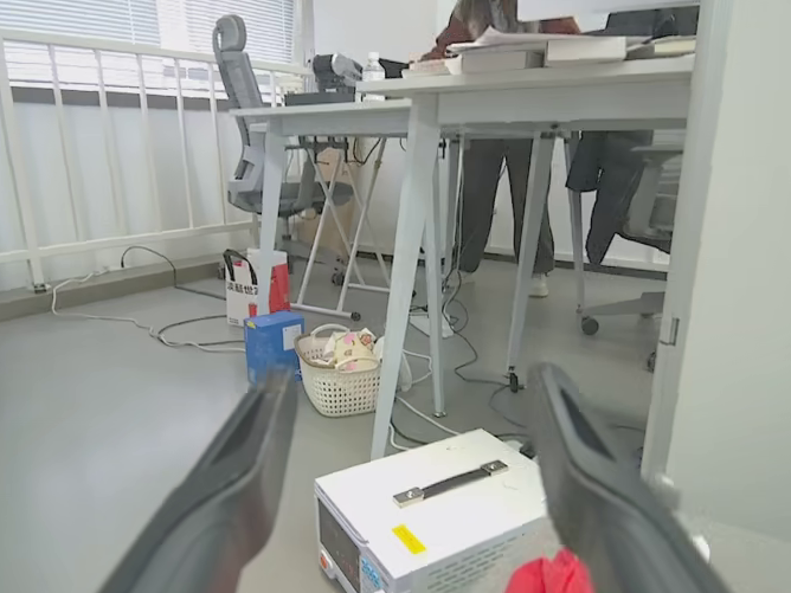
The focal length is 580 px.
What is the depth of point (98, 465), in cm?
118.9
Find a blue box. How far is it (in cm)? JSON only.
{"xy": [271, 330], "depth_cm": 146.1}
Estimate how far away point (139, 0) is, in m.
2.268
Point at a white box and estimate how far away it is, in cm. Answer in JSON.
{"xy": [407, 555], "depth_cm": 67.0}
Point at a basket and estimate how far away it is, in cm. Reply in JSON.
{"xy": [339, 390], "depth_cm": 131.7}
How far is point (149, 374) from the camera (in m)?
1.636
